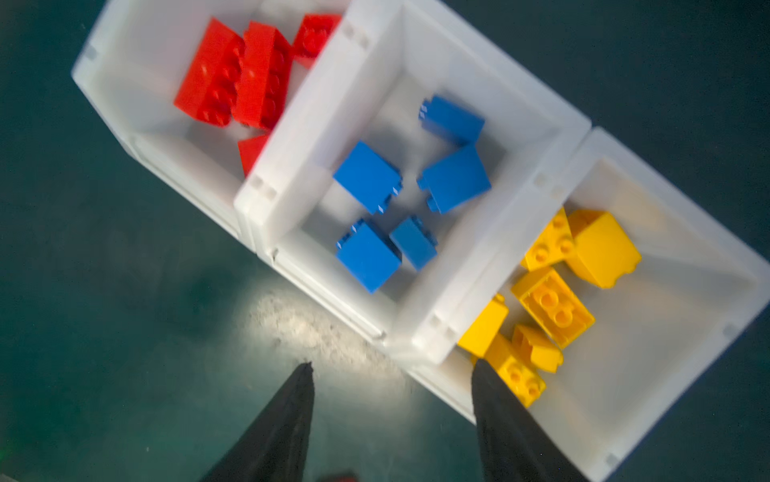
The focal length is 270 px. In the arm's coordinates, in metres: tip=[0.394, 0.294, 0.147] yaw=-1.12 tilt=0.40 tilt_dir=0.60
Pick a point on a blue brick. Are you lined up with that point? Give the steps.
Blue brick: at (413, 239)
Spot straight below the gripper: (394, 286)
Offset right in the image ≈ 0.013 m
Offset up in the image ≈ 0.040 m
Image right, in the arm's axes = (cos(yaw), sin(yaw)) = (cos(-1.12), sin(-1.12)) = (0.436, -0.900)
Image up, in the arm's axes = (-sin(yaw), cos(yaw)) = (0.900, 0.436)
Move = offset right · image right + offset up · image up = 0.013 · (0.436, -0.900) + 0.040 · (0.900, 0.436) = (0.042, 0.006) m
New position = tip + move = (0.394, 0.294) + (0.042, 0.006) = (0.436, 0.300) m
Length of the move = √(0.042² + 0.006²) = 0.042 m
Lined up (within 0.02 m)? 0.042 ≥ 0.02, so no
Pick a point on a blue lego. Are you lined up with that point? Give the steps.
Blue lego: at (365, 174)
Spot straight below the gripper: (394, 286)
Offset right in the image ≈ -0.022 m
Offset up in the image ≈ 0.083 m
Image right, in the arm's axes = (cos(yaw), sin(yaw)) = (cos(-1.12), sin(-1.12)) = (0.436, -0.900)
Image up, in the arm's axes = (-sin(yaw), cos(yaw)) = (0.900, 0.436)
Move = offset right · image right + offset up · image up = -0.022 · (0.436, -0.900) + 0.083 · (0.900, 0.436) = (0.065, 0.056) m
New position = tip + move = (0.394, 0.294) + (0.065, 0.056) = (0.459, 0.350) m
Length of the move = √(0.065² + 0.056²) = 0.086 m
Lined up (within 0.02 m)? 0.086 ≥ 0.02, so no
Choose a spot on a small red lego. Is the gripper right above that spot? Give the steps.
Small red lego: at (207, 94)
Spot straight below the gripper: (394, 286)
Offset right in the image ≈ -0.133 m
Offset up in the image ≈ 0.133 m
Image right, in the arm's axes = (cos(yaw), sin(yaw)) = (cos(-1.12), sin(-1.12)) = (0.436, -0.900)
Image up, in the arm's axes = (-sin(yaw), cos(yaw)) = (0.900, 0.436)
Move = offset right · image right + offset up · image up = -0.133 · (0.436, -0.900) + 0.133 · (0.900, 0.436) = (0.062, 0.178) m
New position = tip + move = (0.394, 0.294) + (0.062, 0.178) = (0.456, 0.472) m
Length of the move = √(0.062² + 0.178²) = 0.188 m
Lined up (within 0.02 m)? 0.188 ≥ 0.02, so no
